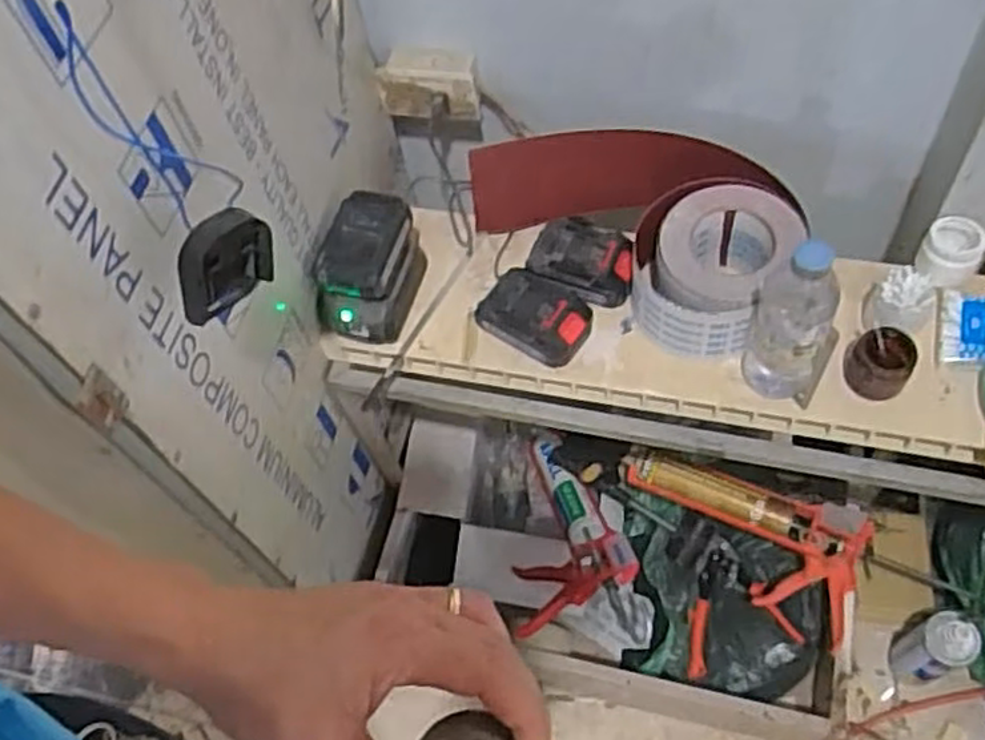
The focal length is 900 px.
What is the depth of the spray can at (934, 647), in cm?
117.3
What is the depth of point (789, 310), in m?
0.803
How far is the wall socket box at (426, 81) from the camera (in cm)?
106.6
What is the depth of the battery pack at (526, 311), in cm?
96.2
